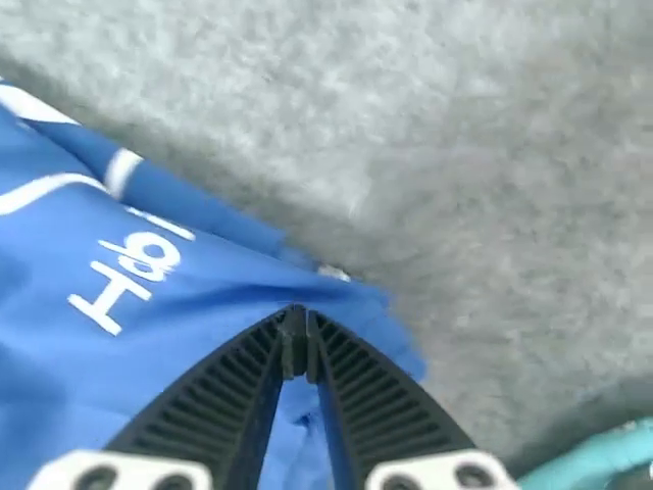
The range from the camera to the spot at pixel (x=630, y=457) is 16 cm.
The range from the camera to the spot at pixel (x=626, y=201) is 16 cm.
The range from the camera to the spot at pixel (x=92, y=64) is 14 cm.
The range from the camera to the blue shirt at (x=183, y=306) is 14 cm.
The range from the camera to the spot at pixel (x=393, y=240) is 16 cm.
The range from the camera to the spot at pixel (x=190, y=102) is 14 cm.
